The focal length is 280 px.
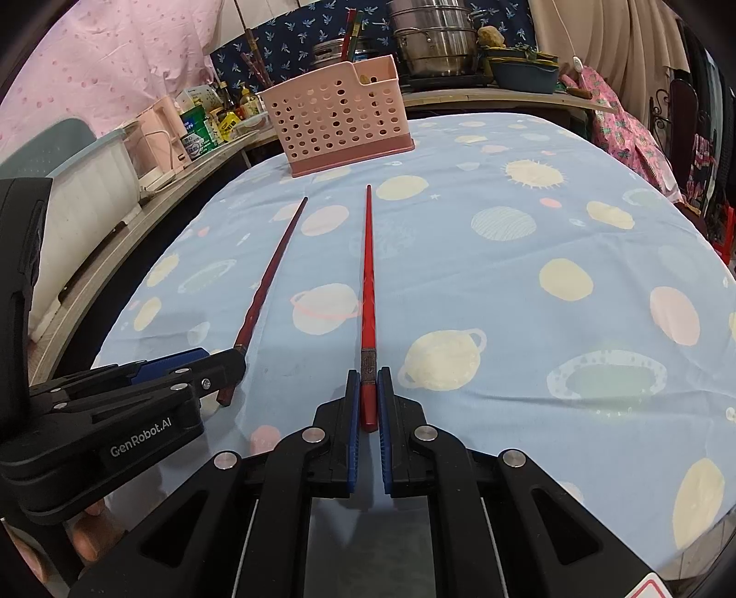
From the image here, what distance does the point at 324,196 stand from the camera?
294 mm

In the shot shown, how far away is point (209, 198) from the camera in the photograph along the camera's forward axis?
517 mm

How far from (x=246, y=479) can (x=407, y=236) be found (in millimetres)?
183

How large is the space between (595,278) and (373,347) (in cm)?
14.1

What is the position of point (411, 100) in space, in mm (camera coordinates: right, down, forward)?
(102, -514, 562)

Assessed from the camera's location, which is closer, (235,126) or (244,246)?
(244,246)

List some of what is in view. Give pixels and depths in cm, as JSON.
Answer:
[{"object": "bright red chopstick", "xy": [368, 257], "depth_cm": 19.2}, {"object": "basket", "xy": [338, 115], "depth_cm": 31.2}]

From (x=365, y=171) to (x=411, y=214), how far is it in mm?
130

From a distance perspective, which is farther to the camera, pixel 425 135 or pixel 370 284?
pixel 425 135

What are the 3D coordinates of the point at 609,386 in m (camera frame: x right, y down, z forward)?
(0.109, 0.035, 0.092)

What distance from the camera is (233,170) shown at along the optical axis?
60.7 cm

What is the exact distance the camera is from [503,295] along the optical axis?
145 millimetres

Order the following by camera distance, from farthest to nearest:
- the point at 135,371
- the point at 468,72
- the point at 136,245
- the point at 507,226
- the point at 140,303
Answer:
1. the point at 468,72
2. the point at 136,245
3. the point at 140,303
4. the point at 507,226
5. the point at 135,371

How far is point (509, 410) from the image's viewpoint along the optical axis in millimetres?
104

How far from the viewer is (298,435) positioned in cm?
7.4

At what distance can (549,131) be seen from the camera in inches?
12.79

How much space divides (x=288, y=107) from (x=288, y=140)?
5.3 centimetres

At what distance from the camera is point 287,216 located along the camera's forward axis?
0.28 metres
